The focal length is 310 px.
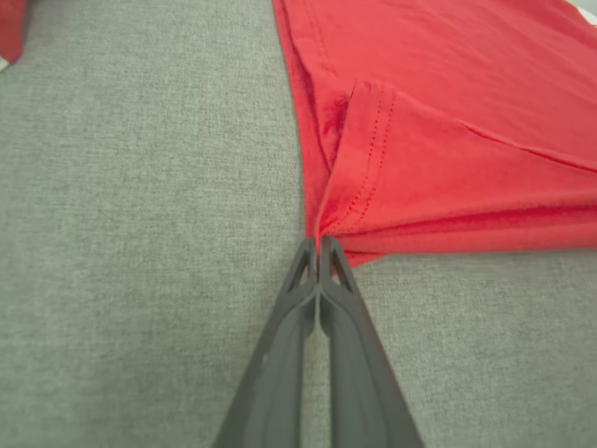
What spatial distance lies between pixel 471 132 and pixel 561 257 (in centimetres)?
7.2

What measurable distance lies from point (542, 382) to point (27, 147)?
21.7 cm

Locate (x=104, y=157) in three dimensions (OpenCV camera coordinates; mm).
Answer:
(-70, -24, 110)

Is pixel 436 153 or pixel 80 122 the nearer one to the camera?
pixel 80 122

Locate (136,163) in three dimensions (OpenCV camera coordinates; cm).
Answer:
(-5.9, -2.2, 11.1)

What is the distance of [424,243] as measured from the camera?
0.120 m

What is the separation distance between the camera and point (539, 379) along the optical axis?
11.7 cm

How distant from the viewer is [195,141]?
118mm

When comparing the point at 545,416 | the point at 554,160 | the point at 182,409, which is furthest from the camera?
the point at 554,160

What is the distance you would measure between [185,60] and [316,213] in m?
0.092

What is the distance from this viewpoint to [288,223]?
0.371ft

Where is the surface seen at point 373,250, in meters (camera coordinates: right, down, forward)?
(0.028, 0.010, 0.115)

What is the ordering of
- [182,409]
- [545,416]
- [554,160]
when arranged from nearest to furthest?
[182,409] → [545,416] → [554,160]

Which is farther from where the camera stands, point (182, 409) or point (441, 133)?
point (441, 133)

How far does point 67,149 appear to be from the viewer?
0.358ft

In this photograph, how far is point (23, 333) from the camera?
9.1 cm

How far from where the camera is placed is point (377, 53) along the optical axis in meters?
0.163

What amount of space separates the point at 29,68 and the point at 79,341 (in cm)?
11.1

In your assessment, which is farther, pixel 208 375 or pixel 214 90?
pixel 214 90

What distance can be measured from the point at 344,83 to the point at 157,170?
0.094 m

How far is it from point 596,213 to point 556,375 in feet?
0.294

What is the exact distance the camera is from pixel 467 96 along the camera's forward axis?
163 mm

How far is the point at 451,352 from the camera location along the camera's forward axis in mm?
112
